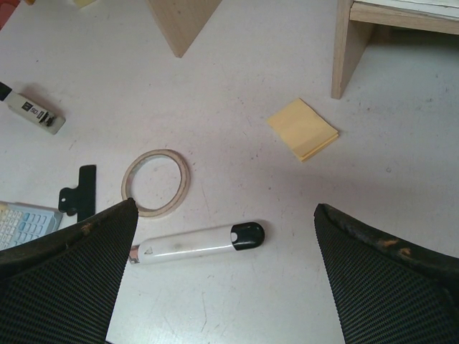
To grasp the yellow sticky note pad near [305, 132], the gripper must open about 5.0 centimetres.
